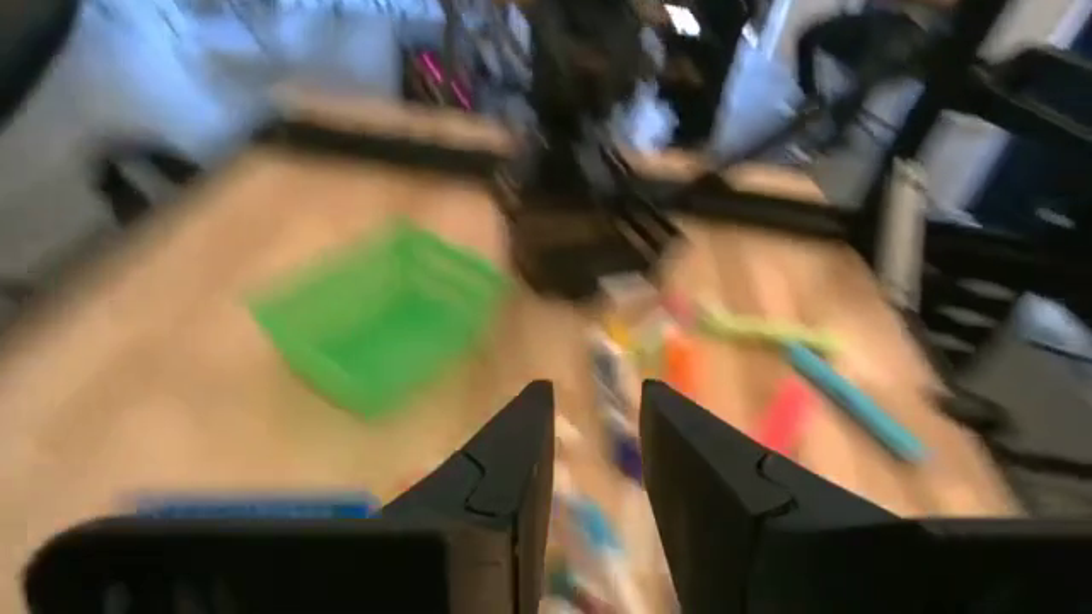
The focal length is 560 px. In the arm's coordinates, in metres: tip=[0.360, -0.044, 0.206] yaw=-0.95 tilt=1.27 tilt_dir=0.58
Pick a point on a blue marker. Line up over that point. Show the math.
Blue marker: pixel (850, 399)
Where the gripper would land: below the picture
Offset right in the picture: about 0.248 m
Offset up in the picture: about 0.221 m
Picture right, in the arm's axes = (cos(yaw), sin(yaw)) = (cos(-0.95), sin(-0.95)) = (0.582, -0.813)
Picture up, in the arm's axes = (-sin(yaw), cos(yaw)) = (0.813, 0.582)
Move = offset right * picture right + offset up * picture up = 0.248 * (0.582, -0.813) + 0.221 * (0.813, 0.582) = (0.324, -0.073) m
Target = tip + move = (0.360, -0.044) + (0.324, -0.073) = (0.684, -0.117) m
Distance to move = sqrt(0.324^2 + (-0.073)^2) = 0.332 m
Lined up already (within 0.02 m)? 0.332 >= 0.02, so no
